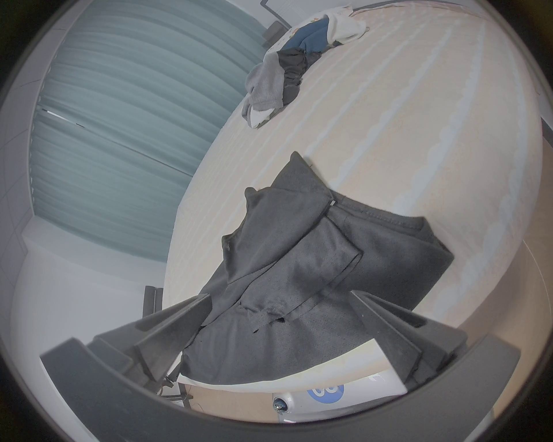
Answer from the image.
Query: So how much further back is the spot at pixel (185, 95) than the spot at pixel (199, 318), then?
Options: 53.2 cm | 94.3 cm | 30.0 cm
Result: 94.3 cm
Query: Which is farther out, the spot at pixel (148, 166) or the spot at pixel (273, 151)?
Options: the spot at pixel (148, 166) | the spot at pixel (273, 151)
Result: the spot at pixel (148, 166)
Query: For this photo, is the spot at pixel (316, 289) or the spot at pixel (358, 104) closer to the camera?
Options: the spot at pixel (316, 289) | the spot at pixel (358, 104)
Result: the spot at pixel (316, 289)
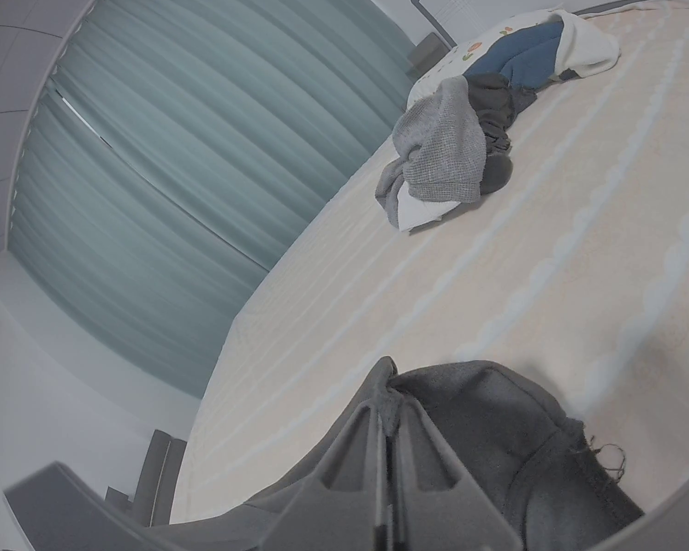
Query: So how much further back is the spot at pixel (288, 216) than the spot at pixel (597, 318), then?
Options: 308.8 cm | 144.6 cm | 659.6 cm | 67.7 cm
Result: 144.6 cm
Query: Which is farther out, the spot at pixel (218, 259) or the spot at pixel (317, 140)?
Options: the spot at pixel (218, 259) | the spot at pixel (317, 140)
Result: the spot at pixel (218, 259)
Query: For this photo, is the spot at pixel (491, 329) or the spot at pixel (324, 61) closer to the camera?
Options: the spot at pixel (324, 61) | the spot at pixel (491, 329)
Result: the spot at pixel (491, 329)
